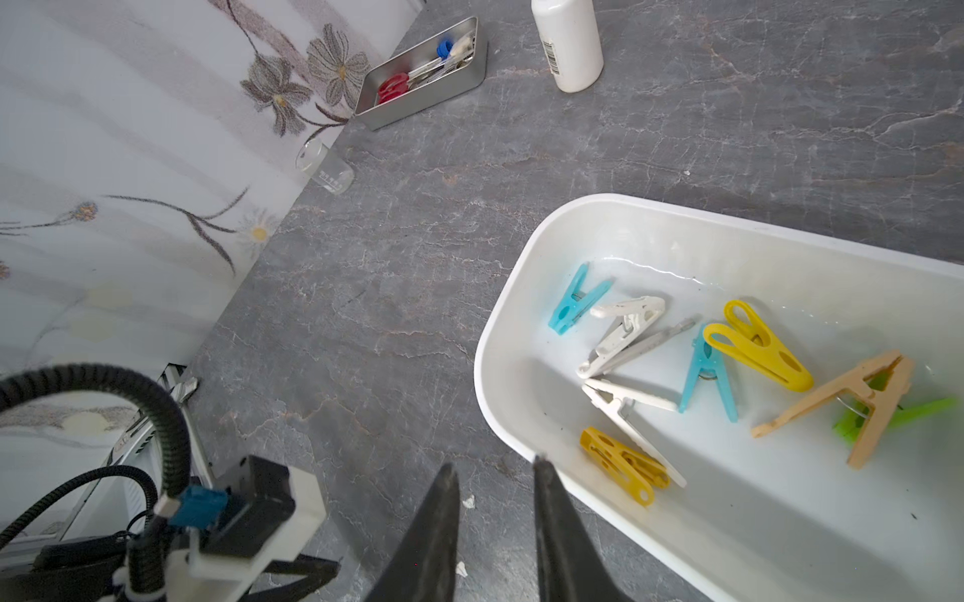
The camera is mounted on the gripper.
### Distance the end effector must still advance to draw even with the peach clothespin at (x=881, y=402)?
Along where the gripper points, the separation between its tips and the peach clothespin at (x=881, y=402) is 6.5 centimetres.

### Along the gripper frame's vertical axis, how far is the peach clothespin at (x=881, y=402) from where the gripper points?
For the arm to point straight at the peach clothespin at (x=881, y=402), its up/down shift in the gripper's own frame is 3.3 centimetres down.

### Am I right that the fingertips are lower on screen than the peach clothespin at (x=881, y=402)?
Yes.

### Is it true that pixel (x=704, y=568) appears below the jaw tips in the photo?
Yes.

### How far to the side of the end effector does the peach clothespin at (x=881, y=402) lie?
Taken left-right from the claw, the peach clothespin at (x=881, y=402) is located 19.3 centimetres to the right.

